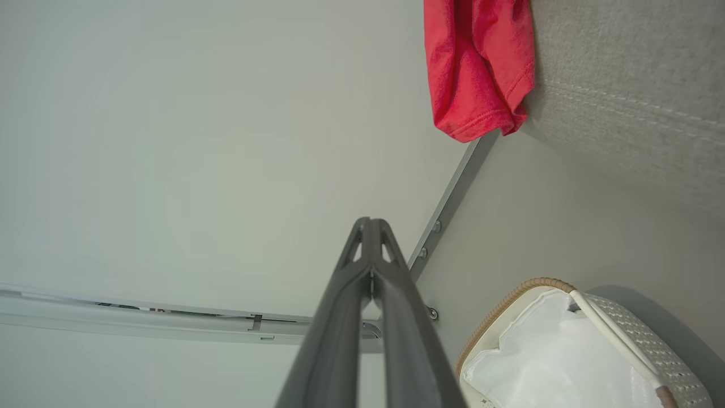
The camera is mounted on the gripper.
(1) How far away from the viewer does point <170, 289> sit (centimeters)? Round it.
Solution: approximately 77cm
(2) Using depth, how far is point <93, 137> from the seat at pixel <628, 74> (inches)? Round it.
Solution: approximately 32in
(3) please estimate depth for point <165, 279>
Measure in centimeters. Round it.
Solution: approximately 75cm
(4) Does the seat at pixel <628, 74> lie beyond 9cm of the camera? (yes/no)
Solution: yes
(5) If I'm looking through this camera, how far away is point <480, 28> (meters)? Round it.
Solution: approximately 0.25m
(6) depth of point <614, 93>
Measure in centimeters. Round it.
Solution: approximately 16cm
